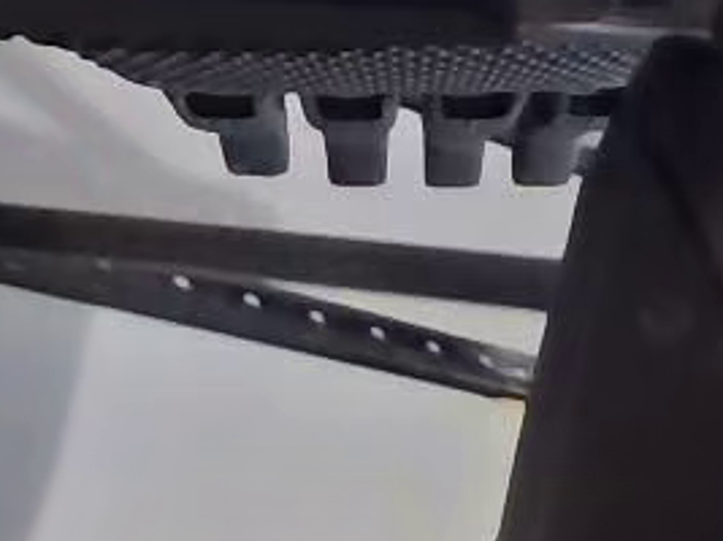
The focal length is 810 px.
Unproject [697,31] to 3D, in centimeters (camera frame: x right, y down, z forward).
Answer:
(2.4, -1.7, 5.5)

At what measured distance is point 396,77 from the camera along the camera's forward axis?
74 mm

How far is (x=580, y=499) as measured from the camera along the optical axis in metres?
0.067

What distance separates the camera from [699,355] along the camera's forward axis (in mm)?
59

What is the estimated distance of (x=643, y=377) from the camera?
2.47 inches

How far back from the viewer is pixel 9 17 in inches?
2.38

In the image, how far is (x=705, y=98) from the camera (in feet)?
0.181

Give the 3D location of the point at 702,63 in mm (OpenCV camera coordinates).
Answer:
(24, -15, 55)

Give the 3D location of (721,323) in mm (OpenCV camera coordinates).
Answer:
(26, 4, 57)

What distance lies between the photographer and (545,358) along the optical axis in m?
0.075

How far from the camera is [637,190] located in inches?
2.45

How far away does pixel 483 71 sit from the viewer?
0.232ft
